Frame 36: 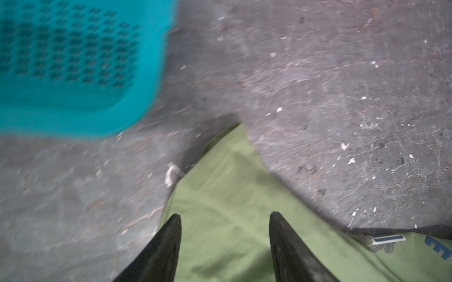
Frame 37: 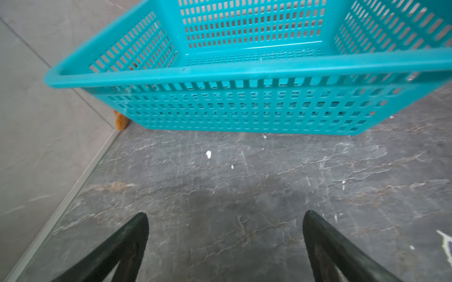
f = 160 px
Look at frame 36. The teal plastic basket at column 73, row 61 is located 9 in from the end effector's fingertips.
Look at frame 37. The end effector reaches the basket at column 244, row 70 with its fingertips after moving 0 in to the right, 3 in up and 1 in forward.
